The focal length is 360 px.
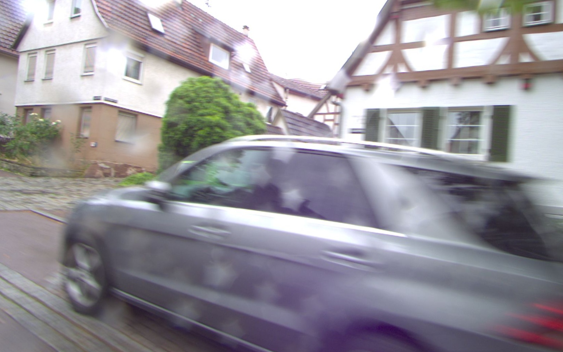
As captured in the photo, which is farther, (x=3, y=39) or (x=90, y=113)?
(x=3, y=39)

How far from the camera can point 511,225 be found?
5.75 ft

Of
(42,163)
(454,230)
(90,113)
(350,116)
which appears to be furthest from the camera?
(90,113)

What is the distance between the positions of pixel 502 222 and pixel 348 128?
8810 millimetres

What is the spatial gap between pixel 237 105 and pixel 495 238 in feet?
38.0

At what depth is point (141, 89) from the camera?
1675 centimetres

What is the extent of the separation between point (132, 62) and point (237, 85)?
603 centimetres

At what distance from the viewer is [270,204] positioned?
2399 mm

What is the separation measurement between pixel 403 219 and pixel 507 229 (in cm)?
52

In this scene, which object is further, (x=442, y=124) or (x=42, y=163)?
(x=42, y=163)

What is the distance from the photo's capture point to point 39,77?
59.9ft

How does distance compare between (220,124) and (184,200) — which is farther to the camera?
(220,124)

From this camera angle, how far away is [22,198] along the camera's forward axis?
31.4ft

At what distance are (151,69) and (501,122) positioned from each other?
1473 centimetres

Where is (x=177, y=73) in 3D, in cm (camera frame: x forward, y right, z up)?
(1823, -509, 491)

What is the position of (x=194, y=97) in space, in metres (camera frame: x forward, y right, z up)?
(11.76, -2.78, 2.41)

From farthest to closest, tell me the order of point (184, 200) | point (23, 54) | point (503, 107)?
1. point (23, 54)
2. point (503, 107)
3. point (184, 200)

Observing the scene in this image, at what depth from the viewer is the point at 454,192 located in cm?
189

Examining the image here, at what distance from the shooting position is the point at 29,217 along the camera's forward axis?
7.54 meters

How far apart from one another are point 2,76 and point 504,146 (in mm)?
25127

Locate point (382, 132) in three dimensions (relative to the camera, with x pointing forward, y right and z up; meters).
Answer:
(9.69, 2.78, 1.15)

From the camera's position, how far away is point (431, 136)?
8914 mm

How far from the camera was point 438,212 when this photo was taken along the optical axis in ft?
6.27
